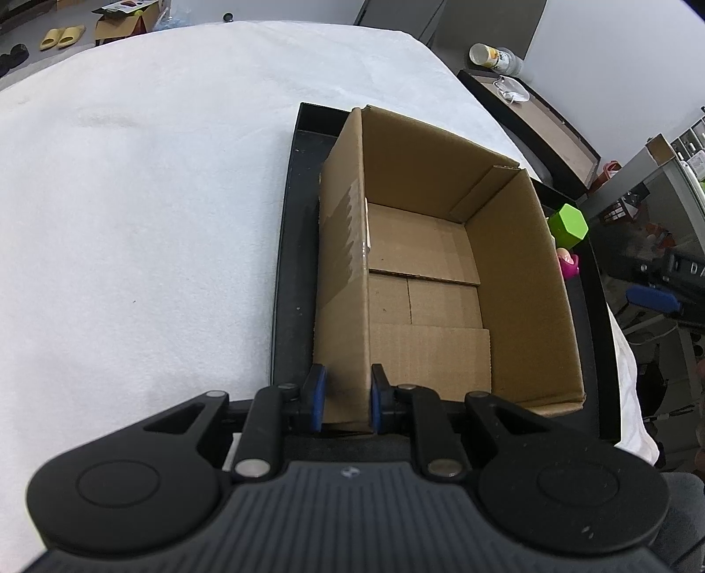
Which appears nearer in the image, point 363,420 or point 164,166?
point 363,420

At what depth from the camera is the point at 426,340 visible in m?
0.237

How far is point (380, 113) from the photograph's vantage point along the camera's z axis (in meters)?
0.191

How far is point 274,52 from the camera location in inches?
14.19

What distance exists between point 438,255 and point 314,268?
106mm

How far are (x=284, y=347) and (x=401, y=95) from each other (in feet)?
1.279

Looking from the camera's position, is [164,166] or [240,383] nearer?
[240,383]

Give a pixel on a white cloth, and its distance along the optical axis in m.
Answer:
[132,199], 0.223 m

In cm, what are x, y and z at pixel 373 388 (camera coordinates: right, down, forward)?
(0.9, 3.4, 11.9)

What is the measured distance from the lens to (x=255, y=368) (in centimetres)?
21.0

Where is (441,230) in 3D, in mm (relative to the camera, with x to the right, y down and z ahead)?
(82, -58, 285)

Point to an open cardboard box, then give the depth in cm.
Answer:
(520, 273), 23.1 cm

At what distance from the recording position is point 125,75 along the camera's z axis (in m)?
0.268

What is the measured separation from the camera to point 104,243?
20.2 cm

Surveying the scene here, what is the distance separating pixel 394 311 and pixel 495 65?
0.794 metres

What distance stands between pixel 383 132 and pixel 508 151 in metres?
0.351

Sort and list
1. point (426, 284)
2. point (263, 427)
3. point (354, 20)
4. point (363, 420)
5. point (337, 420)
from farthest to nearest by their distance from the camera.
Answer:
point (354, 20), point (426, 284), point (337, 420), point (363, 420), point (263, 427)

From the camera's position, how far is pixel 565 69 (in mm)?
645

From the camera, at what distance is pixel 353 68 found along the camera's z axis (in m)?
0.399

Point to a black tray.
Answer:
[287,265]
